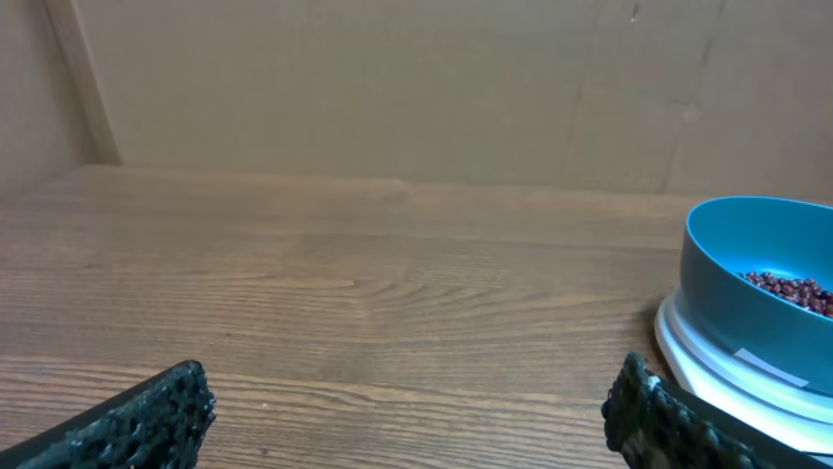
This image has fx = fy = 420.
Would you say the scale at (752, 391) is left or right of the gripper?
right
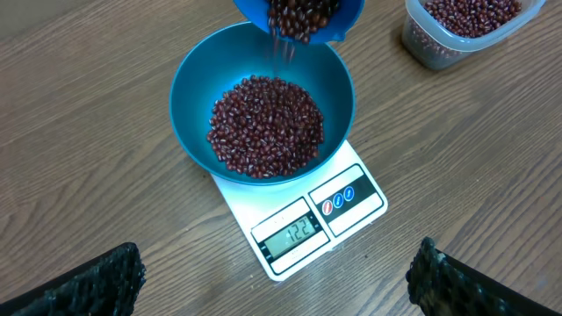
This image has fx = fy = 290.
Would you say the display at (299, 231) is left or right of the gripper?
right
